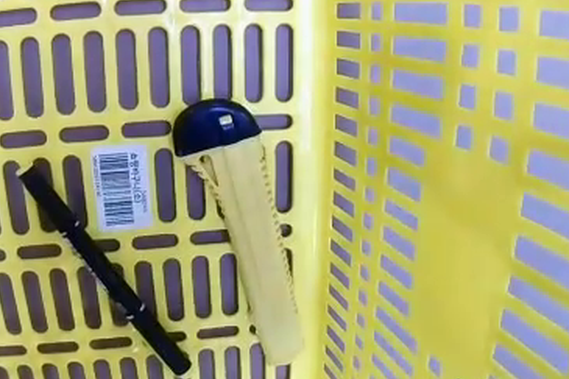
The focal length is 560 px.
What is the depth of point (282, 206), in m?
0.273
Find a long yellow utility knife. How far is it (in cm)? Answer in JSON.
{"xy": [217, 136], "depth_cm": 23.2}
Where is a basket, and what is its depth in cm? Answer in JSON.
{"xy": [494, 58], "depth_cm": 14.5}
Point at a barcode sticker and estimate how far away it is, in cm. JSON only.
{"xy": [123, 198], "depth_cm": 24.9}
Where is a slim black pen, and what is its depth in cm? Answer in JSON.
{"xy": [144, 322], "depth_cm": 26.7}
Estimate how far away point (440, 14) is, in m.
0.164
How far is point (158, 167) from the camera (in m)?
0.247
